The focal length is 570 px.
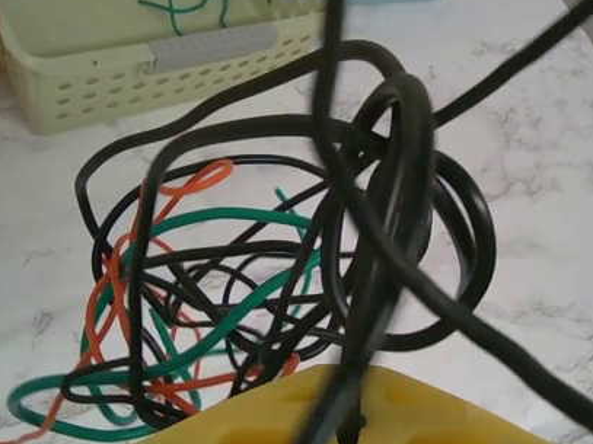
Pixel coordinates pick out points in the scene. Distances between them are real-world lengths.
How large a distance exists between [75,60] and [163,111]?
103 mm

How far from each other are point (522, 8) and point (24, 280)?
1.853 feet

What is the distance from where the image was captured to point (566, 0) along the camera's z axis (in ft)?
2.355

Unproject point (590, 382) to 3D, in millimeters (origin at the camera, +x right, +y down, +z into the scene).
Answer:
(233, 127, 429)

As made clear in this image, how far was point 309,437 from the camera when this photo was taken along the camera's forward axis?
0.221 feet

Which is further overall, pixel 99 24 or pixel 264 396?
pixel 99 24

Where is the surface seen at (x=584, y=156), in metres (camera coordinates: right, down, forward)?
(0.289, -0.065, 0.545)

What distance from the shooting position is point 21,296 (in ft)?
1.031

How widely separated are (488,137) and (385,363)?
244mm

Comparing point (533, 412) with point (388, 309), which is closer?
point (388, 309)

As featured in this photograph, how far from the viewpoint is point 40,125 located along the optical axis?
343 millimetres

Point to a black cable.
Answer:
[370,240]

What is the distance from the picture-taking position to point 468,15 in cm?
56.8

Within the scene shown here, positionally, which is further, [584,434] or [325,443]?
[584,434]

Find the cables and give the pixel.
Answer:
(245, 270)

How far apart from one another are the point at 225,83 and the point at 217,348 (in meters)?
0.182

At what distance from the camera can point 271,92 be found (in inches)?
17.02

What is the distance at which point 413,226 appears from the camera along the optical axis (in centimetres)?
7.5

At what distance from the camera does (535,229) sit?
47.6 centimetres
